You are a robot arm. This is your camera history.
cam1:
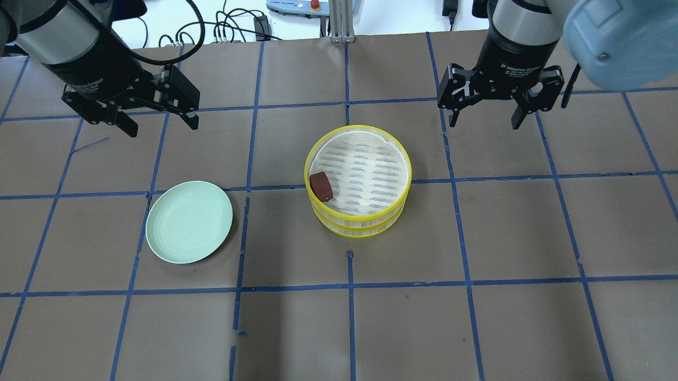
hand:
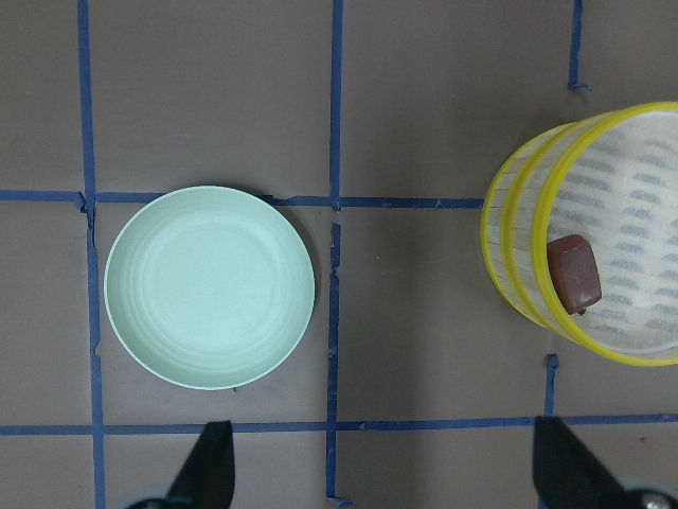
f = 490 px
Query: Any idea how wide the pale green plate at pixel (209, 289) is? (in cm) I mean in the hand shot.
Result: 20.0 cm
